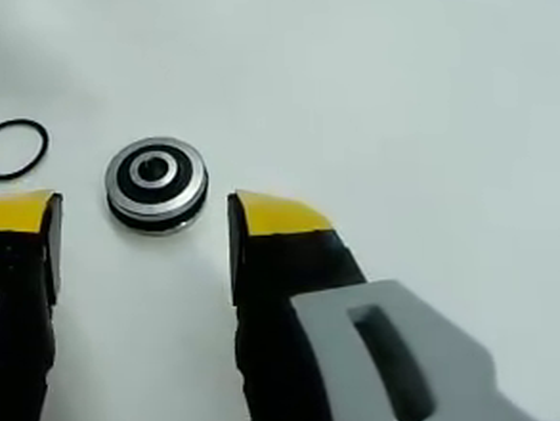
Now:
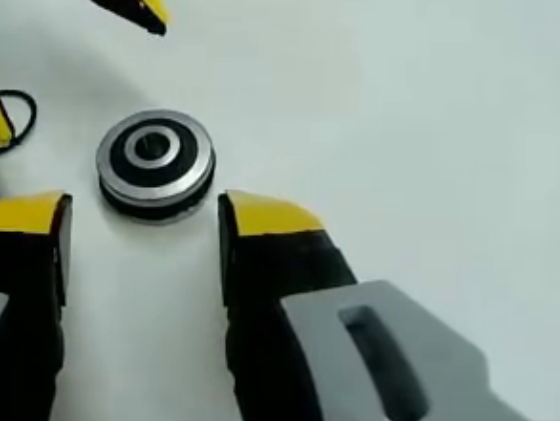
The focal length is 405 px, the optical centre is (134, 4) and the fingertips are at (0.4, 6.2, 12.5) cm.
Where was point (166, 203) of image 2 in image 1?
[167, 217]
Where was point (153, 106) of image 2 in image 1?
[153, 130]
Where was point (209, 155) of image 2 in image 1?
[202, 175]
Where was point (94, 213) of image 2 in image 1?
[103, 227]
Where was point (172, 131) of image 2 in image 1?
[170, 155]
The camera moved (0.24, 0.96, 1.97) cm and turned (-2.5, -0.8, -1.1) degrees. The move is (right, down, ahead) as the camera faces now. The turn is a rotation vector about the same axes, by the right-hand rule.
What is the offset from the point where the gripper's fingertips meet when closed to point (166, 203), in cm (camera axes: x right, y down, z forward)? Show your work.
Same point in image 1: (167, 217)
Lens distortion: too large to triangulate
Depth ≈ 12.2 cm
Right of the camera ≈ 1.1 cm
Down from the camera ≈ 6.6 cm
From the fingertips = (right, down, depth) − fingertips = (1.1, 6.6, 12.2) − (0.4, 6.2, 12.5) = (0.7, 0.4, -0.3) cm
Between the fingers? yes
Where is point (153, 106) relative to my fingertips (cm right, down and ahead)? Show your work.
Same point in image 1: (153, 130)
Lens distortion: small
With the camera's turn undone = (153, 130) rotated by (2.5, 0.8, 1.1) degrees = (156, 111)
Parallax in y = 111 − 106 = 5 px, too small to triangulate
Depth ≈ 18.1 cm
Right of the camera = (x − centre x) × depth / focal length = (153 − 134) × 18.1 / 405 = 0.8 cm
Down from the camera = (y − centre y) × depth / focal length = (106 − 4) × 18.1 / 405 = 4.6 cm
From the fingertips = (right, down, depth) − fingertips = (0.8, 4.6, 18.1) − (0.4, 6.2, 12.5) = (0.4, -1.6, 5.6) cm
Between the fingers? no
